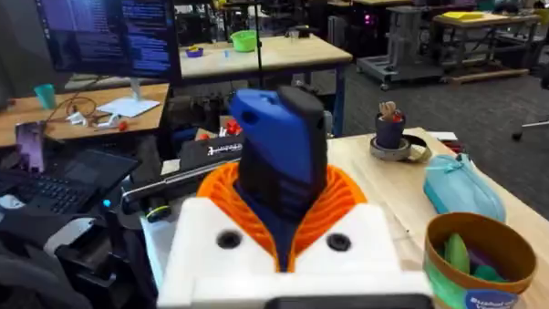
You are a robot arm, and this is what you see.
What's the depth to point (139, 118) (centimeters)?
About 151.6 centimeters.
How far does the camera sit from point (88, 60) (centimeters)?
149.3 centimeters.
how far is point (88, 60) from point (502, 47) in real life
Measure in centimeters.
I'd say 415.8 centimeters.
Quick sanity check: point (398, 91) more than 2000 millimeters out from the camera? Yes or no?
Yes
